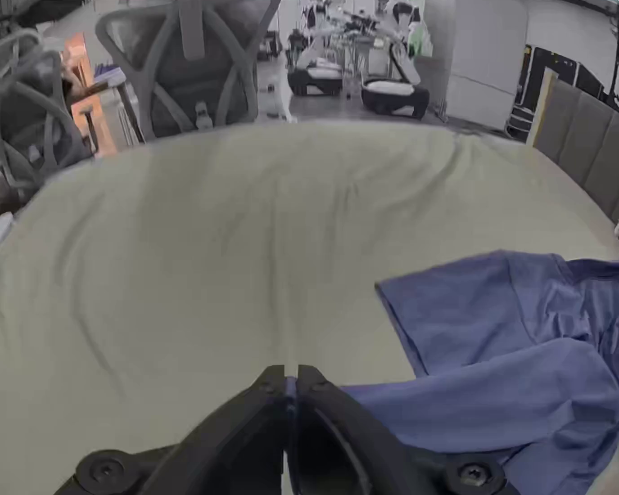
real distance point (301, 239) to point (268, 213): 8.1 centimetres.
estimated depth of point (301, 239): 35.8 centimetres.
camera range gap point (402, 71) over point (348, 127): 149.3 centimetres.
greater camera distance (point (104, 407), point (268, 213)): Point (268, 213).
